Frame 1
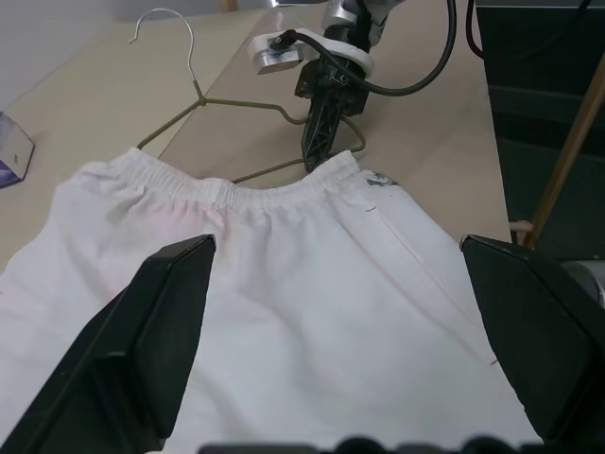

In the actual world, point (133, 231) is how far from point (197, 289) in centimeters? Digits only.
27.5
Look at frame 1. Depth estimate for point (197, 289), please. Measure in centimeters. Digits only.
8.9
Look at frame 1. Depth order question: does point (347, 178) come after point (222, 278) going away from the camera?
Yes
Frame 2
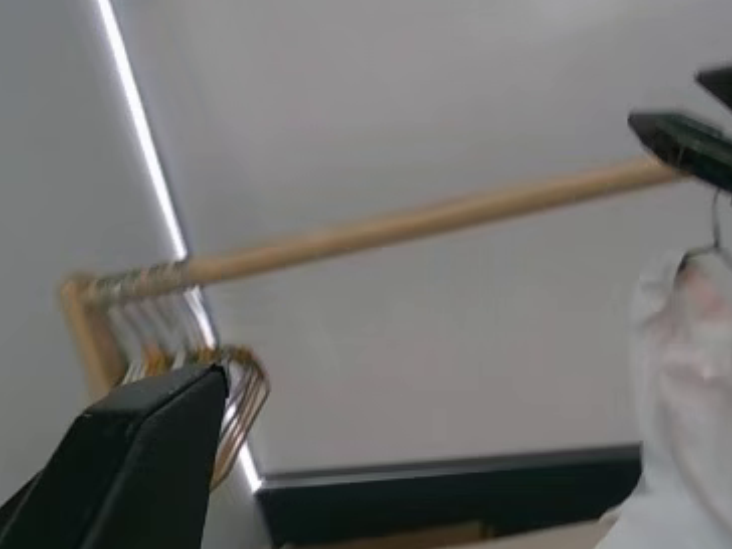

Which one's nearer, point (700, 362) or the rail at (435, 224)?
point (700, 362)
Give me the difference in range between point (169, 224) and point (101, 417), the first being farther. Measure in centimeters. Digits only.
136.4
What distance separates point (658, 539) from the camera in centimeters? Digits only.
57.0
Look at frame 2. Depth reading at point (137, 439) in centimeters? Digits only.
7.5
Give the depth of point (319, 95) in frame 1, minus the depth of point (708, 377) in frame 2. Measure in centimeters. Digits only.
-15.3
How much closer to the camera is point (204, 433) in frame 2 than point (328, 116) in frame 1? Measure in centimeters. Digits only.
25.8
